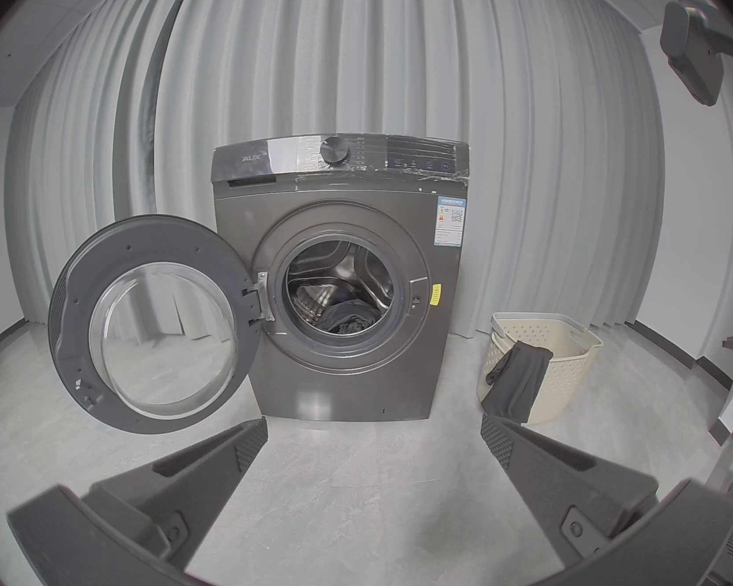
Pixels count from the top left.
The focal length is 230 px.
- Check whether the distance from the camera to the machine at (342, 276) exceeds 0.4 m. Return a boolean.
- true
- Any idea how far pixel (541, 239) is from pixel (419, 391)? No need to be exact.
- The distance is about 1.08 m.
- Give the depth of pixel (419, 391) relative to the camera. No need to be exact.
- Approximately 0.66 m.
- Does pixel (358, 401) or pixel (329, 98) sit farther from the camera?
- That's pixel (329, 98).
